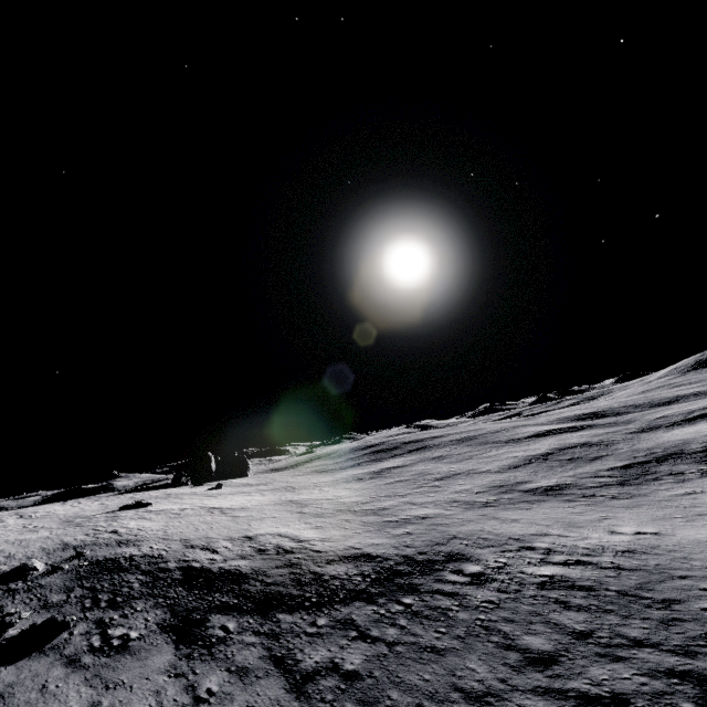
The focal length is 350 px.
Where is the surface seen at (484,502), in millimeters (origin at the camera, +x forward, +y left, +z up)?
(30219, -11190, -12701)

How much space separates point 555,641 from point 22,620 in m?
24.8

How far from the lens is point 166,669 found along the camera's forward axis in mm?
14406

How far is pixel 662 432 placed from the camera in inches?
1768

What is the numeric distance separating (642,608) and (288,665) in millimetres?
13516

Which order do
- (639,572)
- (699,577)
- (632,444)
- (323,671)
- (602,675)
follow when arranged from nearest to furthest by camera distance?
(602,675) → (323,671) → (699,577) → (639,572) → (632,444)

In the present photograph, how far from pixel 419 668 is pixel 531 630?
4.48 meters

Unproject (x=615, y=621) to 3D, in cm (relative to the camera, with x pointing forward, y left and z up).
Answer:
(1270, -942, -962)

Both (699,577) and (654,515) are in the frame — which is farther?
(654,515)

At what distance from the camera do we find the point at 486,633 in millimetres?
13523

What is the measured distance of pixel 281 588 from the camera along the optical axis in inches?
786

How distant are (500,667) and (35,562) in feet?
94.6

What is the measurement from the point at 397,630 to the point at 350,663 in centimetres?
244

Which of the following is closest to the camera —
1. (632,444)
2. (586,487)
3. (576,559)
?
(576,559)

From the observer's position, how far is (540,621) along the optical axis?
13539mm

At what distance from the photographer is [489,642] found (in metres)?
13.0

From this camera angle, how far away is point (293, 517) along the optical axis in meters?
34.5

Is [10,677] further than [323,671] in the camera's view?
Yes

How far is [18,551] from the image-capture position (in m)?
25.9

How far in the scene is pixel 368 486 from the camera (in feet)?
164

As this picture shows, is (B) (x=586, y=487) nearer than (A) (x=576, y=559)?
No

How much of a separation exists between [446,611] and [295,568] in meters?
10.5

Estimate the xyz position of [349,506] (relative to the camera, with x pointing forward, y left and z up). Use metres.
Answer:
(37.22, 0.41, -16.11)
